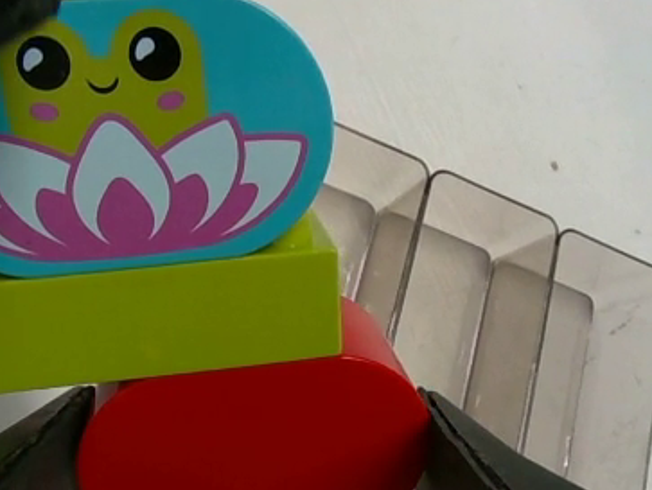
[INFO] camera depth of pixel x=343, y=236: 0.400 m
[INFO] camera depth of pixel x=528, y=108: 0.476 m
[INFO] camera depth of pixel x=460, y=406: 0.397 m
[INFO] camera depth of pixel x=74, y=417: 0.127 m
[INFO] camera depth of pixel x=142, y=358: 0.109 m
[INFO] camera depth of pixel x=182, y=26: 0.095 m
